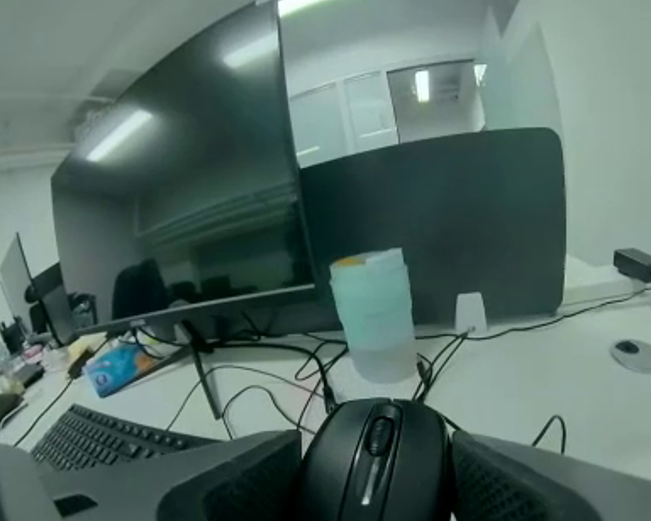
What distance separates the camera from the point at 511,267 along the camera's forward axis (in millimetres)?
309

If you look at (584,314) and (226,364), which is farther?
(226,364)

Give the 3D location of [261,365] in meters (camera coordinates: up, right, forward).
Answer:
(-0.165, -0.106, 0.392)

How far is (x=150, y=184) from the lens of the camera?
1.263ft

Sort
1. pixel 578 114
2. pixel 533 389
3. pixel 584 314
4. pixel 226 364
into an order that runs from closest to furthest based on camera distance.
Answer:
pixel 533 389, pixel 584 314, pixel 226 364, pixel 578 114

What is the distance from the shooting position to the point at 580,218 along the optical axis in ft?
4.526

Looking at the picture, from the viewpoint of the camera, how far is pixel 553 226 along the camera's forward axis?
27.9 cm

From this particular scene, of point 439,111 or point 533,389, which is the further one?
point 439,111

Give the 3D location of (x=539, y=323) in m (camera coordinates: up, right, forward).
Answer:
(-0.083, 0.314, 0.290)

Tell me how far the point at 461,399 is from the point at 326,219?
0.952 ft

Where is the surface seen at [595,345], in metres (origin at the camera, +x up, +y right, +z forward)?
(-0.094, 0.338, 0.204)

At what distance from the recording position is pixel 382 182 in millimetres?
344

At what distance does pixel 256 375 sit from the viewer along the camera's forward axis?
1.210 feet

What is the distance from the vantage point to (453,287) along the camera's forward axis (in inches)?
13.39

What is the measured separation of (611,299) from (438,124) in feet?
10.782

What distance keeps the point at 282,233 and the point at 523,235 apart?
32.6cm

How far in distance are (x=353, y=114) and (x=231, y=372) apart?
10.786 feet

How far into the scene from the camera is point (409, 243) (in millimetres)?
350

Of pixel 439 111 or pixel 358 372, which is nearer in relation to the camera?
pixel 358 372

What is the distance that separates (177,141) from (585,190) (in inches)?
88.74

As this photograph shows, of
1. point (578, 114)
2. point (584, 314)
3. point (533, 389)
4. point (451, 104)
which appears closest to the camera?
point (533, 389)

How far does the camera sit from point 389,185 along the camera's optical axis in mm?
343

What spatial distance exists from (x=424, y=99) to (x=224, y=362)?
3529 millimetres
